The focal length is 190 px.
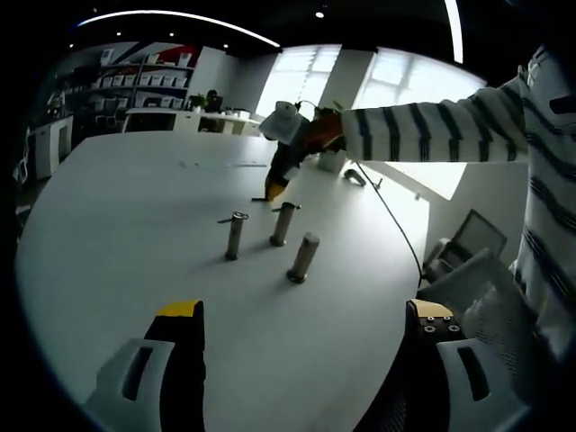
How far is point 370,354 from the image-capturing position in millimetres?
165

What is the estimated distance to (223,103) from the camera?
453.2 centimetres

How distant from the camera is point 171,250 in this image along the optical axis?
0.197m

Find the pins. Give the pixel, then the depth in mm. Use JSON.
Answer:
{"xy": [283, 224], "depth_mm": 270}

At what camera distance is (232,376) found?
109mm

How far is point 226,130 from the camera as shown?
3.232 m

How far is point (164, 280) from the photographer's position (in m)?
0.159

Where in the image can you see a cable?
(385,201)

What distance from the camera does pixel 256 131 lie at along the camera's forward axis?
305.1cm

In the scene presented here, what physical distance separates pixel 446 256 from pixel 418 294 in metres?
1.256

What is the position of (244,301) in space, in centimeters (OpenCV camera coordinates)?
(-6.1, 8.6, 18.3)

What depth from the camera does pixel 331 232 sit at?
0.379 metres

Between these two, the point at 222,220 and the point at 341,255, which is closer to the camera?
the point at 222,220

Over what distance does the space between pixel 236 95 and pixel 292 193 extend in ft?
17.822

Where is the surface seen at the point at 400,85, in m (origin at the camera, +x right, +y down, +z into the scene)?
(1.383, -1.878, 1.913)

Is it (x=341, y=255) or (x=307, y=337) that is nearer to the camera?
(x=307, y=337)

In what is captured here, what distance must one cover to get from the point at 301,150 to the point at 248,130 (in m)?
3.112

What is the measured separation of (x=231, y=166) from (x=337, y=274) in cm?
43.5

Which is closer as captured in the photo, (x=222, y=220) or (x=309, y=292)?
(x=309, y=292)
